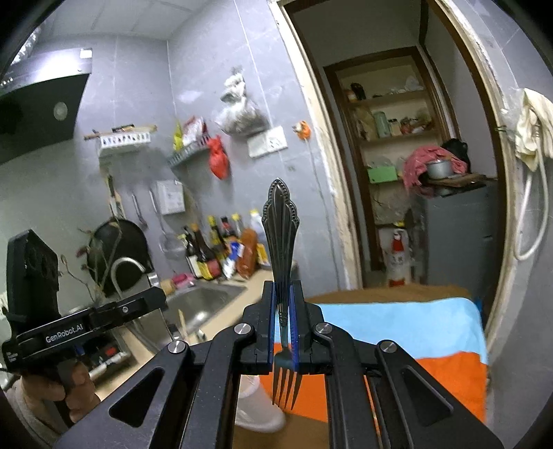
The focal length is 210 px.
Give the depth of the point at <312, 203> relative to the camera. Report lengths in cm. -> About 78.5cm from the camera.
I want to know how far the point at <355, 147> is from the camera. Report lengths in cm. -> Close to 169.4cm.
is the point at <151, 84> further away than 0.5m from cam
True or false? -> True.
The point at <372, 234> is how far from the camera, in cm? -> Depth: 188.7cm.
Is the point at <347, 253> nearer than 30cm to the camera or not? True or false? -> False.
